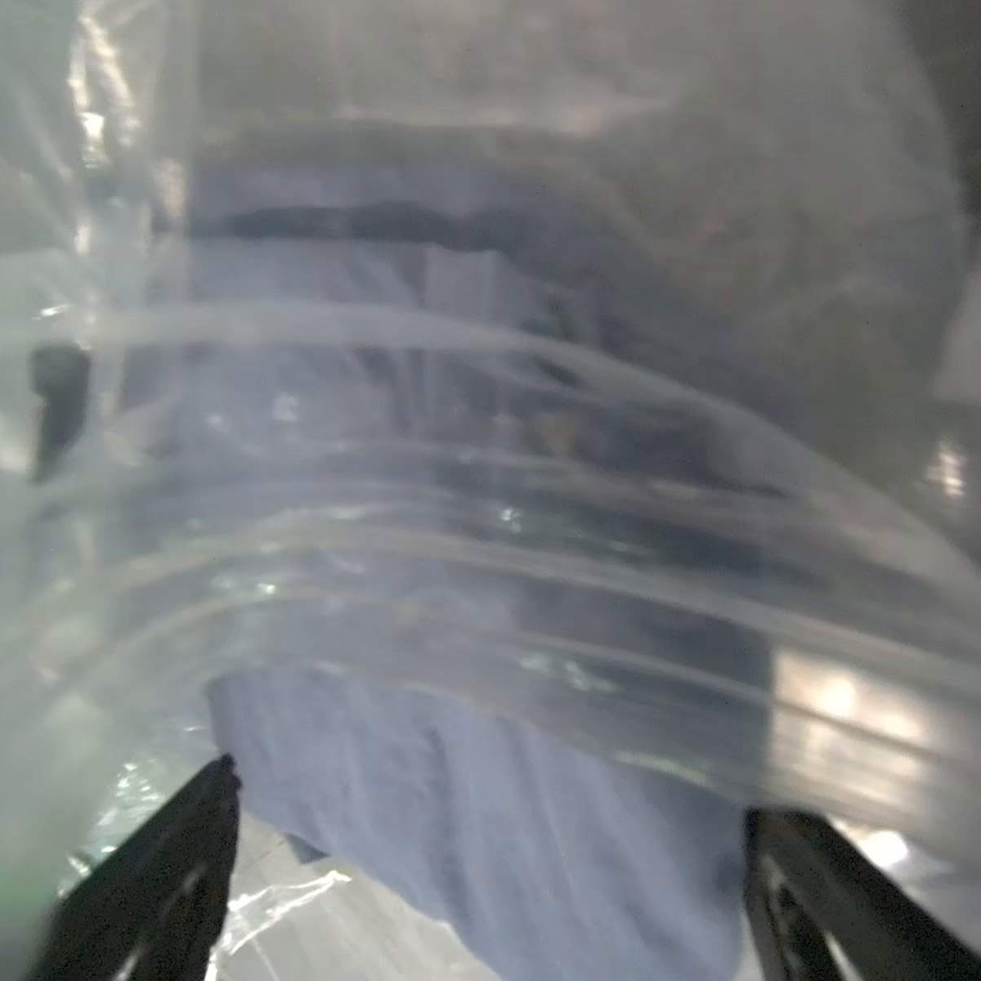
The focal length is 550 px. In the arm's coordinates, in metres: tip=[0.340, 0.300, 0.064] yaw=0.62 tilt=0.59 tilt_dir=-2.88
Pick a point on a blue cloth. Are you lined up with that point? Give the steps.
Blue cloth: at (467, 808)
Going straight down, the gripper lands at: (570, 656)
Error right in the picture ≈ -0.017 m
Error up in the picture ≈ -0.034 m
Picture right, in the arm's axes = (cos(yaw), sin(yaw)) = (cos(0.62), sin(0.62)) = (0.814, 0.581)
Picture up, in the arm's axes = (-sin(yaw), cos(yaw)) = (-0.581, 0.814)
Move = error right · picture right + error up · picture up = -0.017 · (0.814, 0.581) + (-0.034) · (-0.581, 0.814) = (0.006, -0.038) m
Target = tip + move = (0.340, 0.300) + (0.006, -0.038) = (0.346, 0.262) m
Length of the move = √(0.006² + (-0.038)²) = 0.038 m
Lined up (within 0.02 m)? 0.038 ≥ 0.02, so no
